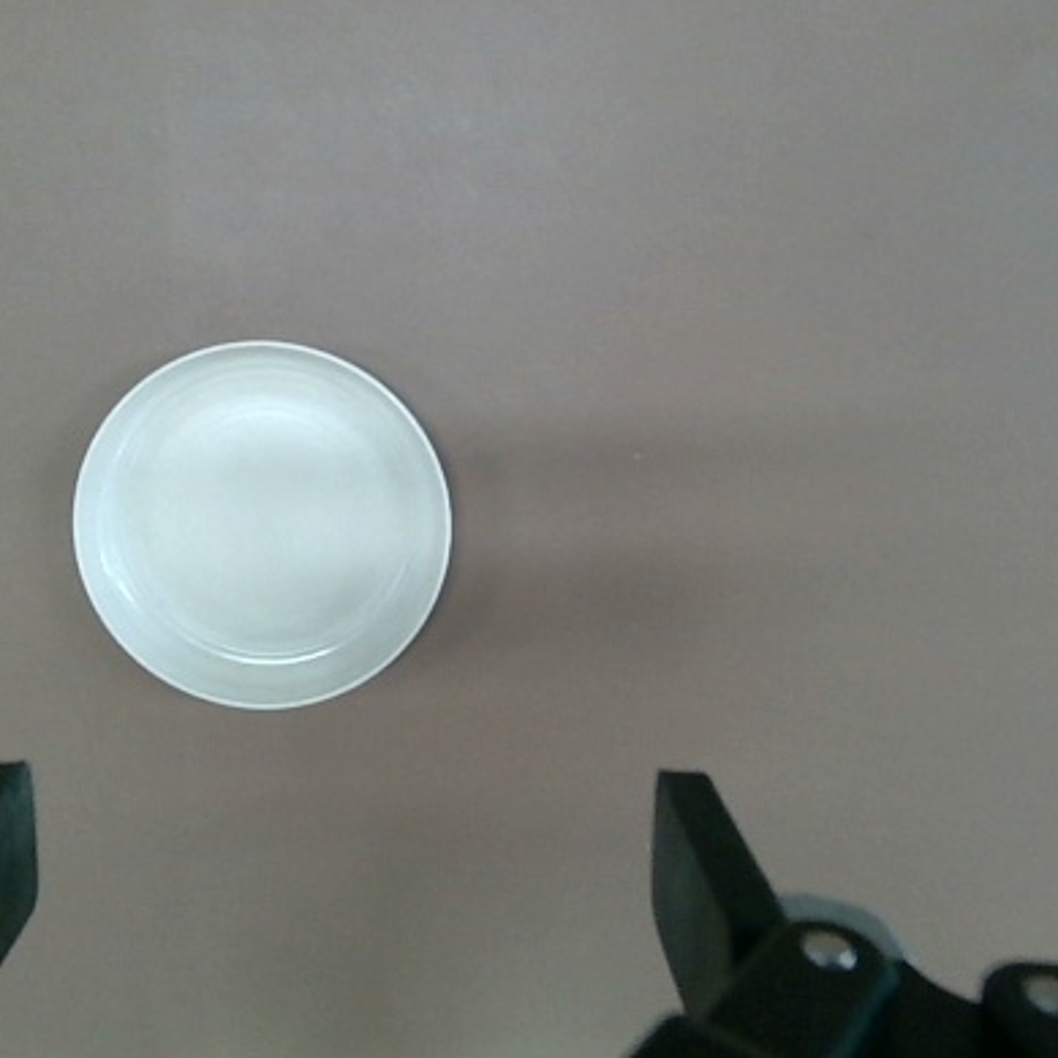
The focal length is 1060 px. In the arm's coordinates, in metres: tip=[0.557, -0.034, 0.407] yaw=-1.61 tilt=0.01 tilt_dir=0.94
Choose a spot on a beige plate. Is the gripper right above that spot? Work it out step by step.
Beige plate: pixel (262, 526)
Where the gripper would land: (402, 441)
Gap right in the image ≈ -0.077 m
Gap up in the image ≈ -0.048 m
Image right, in the arm's axes = (cos(yaw), sin(yaw)) = (cos(-1.61), sin(-1.61)) = (-0.039, -0.999)
Image up, in the arm's axes = (-sin(yaw), cos(yaw)) = (0.999, -0.039)
Move = gap right × image right + gap up × image up = -0.077 × (-0.039, -0.999) + (-0.048) × (0.999, -0.039) = (-0.045, 0.079) m
Target = tip + move = (0.557, -0.034) + (-0.045, 0.079) = (0.512, 0.045) m
Distance to move = √((-0.045)² + 0.079²) = 0.091 m
Lined up (within 0.02 m)? 0.091 ≥ 0.02, so no
